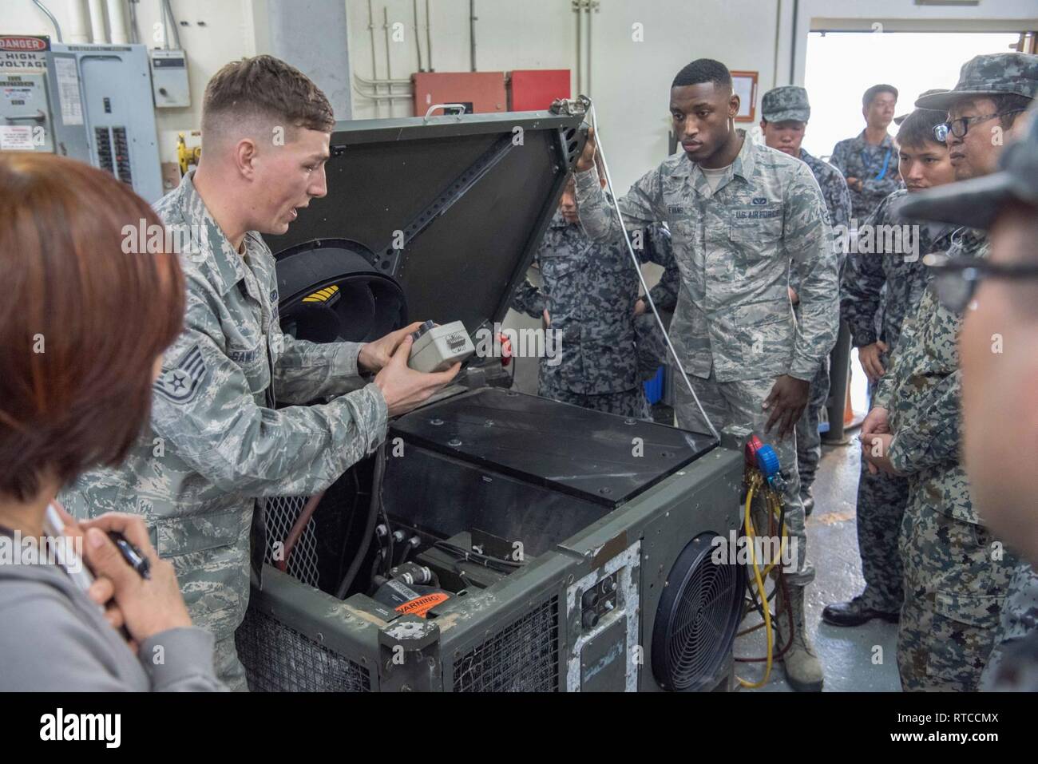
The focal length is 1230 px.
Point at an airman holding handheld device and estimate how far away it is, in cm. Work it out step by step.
Position in the image: (249, 357)
Endpoints: (218, 674), (280, 61)
Size in pixels = √((280 − 218)² + (674 − 61)²) = 616 px
True size ≈ 99.8 cm
Depth = focal length × true size / size in pixels = 1230 × 99.8 / 616 = 199.3 cm
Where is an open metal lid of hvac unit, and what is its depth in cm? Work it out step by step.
Position in the image: (425, 222)
Endpoints: (281, 300), (580, 132)
Size in pixels = √((580 − 281)² + (300 − 132)²) = 343 px
True size ≈ 66.1 cm
Depth = focal length × true size / size in pixels = 1230 × 66.1 / 343 = 237.0 cm
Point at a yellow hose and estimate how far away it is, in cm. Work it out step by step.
Position in the image: (760, 591)
Endpoints: (751, 477), (762, 686)
Size in pixels = √((762 − 751)² + (686 − 477)²) = 209 px
True size ≈ 42.7 cm
Depth = focal length × true size / size in pixels = 1230 × 42.7 / 209 = 251.3 cm
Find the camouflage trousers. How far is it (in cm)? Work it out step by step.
Position in the image: (751, 417)
Endpoints: (710, 372), (814, 575)
Size in pixels = √((814 − 710)² + (575 − 372)²) = 228 px
True size ≈ 57.4 cm
Depth = focal length × true size / size in pixels = 1230 × 57.4 / 228 = 309.7 cm
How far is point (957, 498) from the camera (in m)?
2.301
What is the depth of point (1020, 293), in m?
1.334
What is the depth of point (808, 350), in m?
2.965
